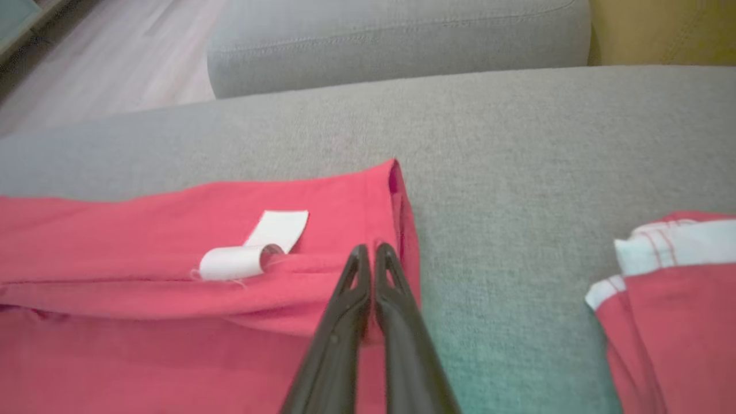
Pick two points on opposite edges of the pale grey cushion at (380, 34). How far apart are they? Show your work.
Physical span: about 51.0 cm
Endpoints: (208, 50), (588, 16)
Apparent span = sqrt((588 - 208)^2 + (50 - 16)^2) = 382 px
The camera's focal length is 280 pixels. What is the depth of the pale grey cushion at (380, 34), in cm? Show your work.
Depth = focal length * physical span / apparent span = 280 * 51.0 / 382 = 37.4 cm
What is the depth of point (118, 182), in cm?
23.2
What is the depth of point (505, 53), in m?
0.337
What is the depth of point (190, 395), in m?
0.126
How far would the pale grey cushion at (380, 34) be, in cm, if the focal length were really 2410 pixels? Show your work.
Depth = focal length * physical span / apparent span = 2410 * 51.0 / 382 = 321.8 cm
